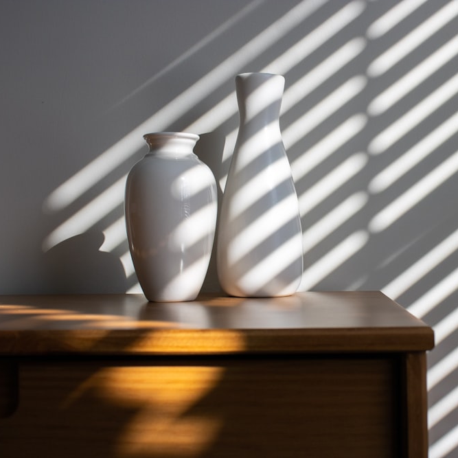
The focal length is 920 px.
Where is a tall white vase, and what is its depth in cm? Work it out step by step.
Position in the image: (260, 200)
Edges: (256, 73), (260, 295)
Size in pixels = √((260 − 256)² + (295 − 73)²) = 222 px
Actual size ≈ 26.6 cm
Distance from the camera = focal length × actual size / size in pixels = 920 × 26.6 / 222 = 110.2 cm
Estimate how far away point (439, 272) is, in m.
1.221
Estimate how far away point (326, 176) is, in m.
1.214
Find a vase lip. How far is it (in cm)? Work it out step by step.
Position in the image: (172, 135)
Edges: (143, 135), (199, 136)
Size in pixels = √((199 − 143)² + (136 − 135)²) = 56 px
Actual size ≈ 6.6 cm
Distance from the camera = focal length × actual size / size in pixels = 920 × 6.6 / 56 = 108.4 cm
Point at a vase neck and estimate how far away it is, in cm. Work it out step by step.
Position in the image: (259, 97)
Edges: (257, 124), (261, 73)
Size in pixels = √((261 − 257)² + (124 − 73)²) = 51 px
Actual size ≈ 6.1 cm
Distance from the camera = focal length × actual size / size in pixels = 920 × 6.1 / 51 = 110.0 cm
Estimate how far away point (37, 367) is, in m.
0.873
